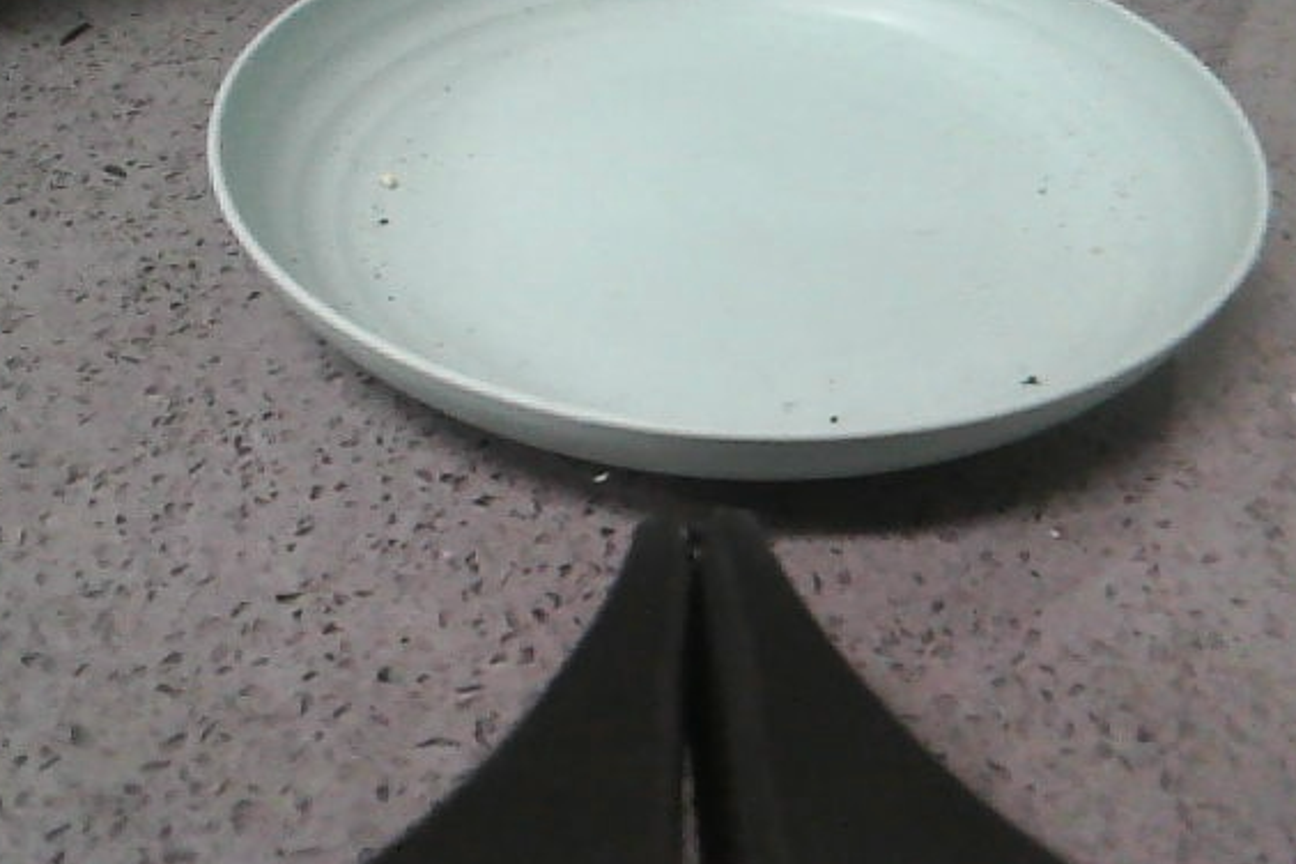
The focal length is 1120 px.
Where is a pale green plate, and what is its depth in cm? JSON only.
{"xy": [734, 180], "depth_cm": 24.3}
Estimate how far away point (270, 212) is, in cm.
20.5
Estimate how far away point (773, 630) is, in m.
0.09
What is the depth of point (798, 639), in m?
0.09
